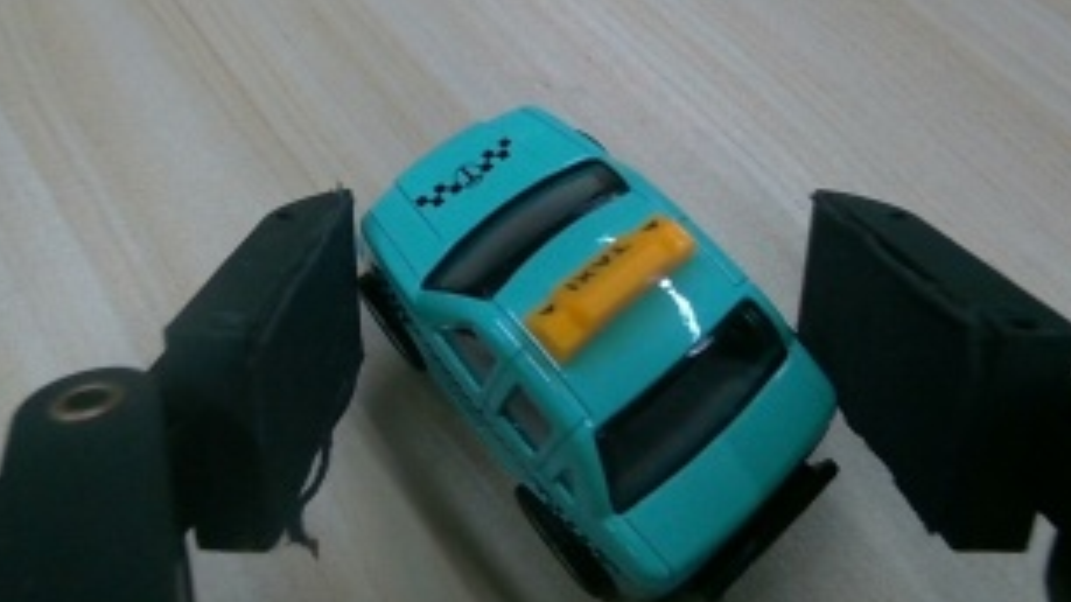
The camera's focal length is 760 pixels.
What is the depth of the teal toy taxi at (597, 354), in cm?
9.3
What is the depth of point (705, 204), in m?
0.128
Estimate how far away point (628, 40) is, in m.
0.144
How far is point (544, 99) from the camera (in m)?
0.138
